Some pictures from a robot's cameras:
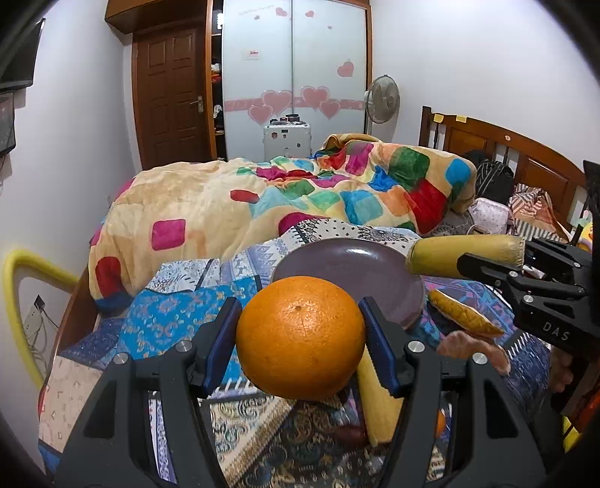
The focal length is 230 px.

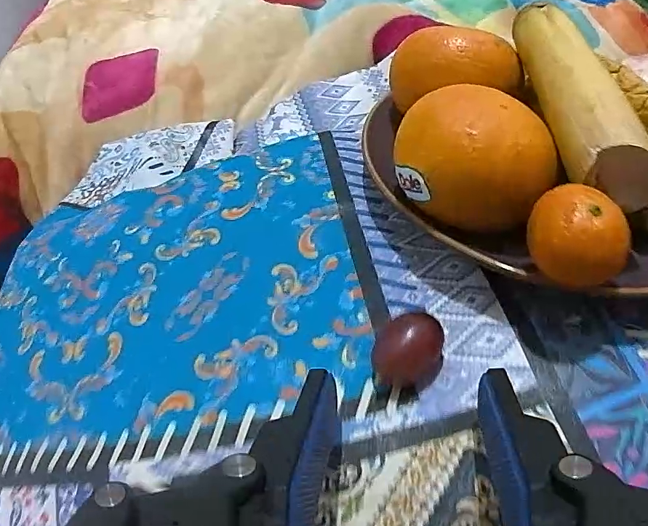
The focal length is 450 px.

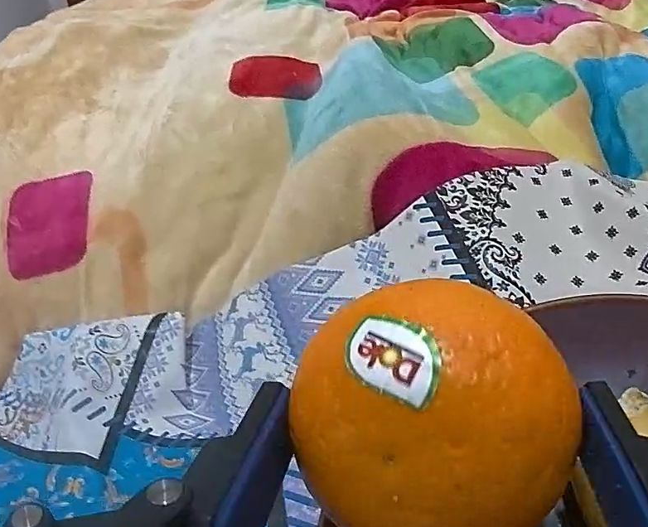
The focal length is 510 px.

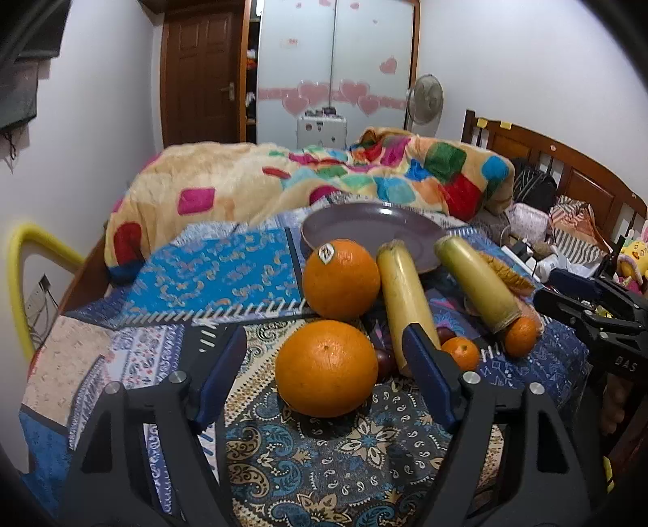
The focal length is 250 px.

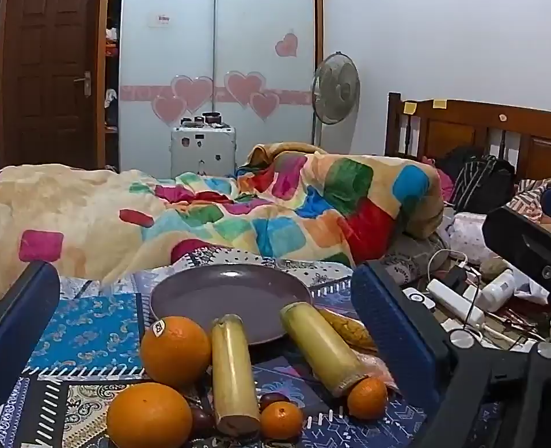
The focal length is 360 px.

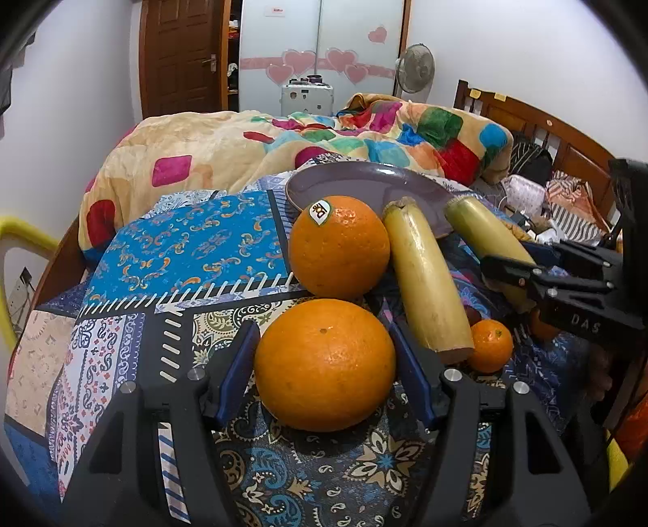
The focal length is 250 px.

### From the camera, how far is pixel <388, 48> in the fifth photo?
around 176.7 cm

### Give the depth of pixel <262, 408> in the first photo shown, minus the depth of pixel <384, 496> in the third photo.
7.4 cm

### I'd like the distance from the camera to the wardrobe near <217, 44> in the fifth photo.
around 203.1 cm

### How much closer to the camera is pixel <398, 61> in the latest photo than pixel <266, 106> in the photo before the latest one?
105.6 cm

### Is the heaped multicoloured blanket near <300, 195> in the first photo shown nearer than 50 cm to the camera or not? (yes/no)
no

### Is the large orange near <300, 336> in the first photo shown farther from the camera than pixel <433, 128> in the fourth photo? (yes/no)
no

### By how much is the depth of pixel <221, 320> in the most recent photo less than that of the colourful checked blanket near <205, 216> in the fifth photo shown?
70.7 cm

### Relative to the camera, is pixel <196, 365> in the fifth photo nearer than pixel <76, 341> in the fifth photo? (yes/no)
yes

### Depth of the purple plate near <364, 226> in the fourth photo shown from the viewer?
around 35.3 cm

